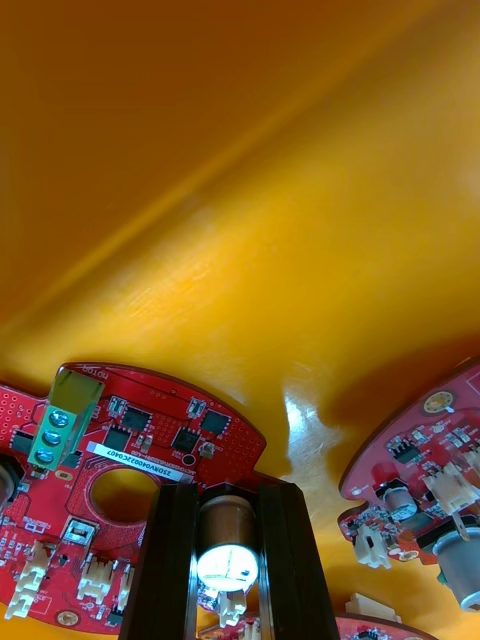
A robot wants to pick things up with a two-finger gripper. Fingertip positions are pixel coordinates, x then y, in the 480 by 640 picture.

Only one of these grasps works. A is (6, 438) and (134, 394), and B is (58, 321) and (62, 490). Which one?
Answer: B

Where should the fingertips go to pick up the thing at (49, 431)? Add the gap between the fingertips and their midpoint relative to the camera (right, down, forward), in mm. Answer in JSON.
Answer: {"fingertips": [[0, 393], [132, 439]], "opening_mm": 32, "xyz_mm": [-39, 26, 94]}

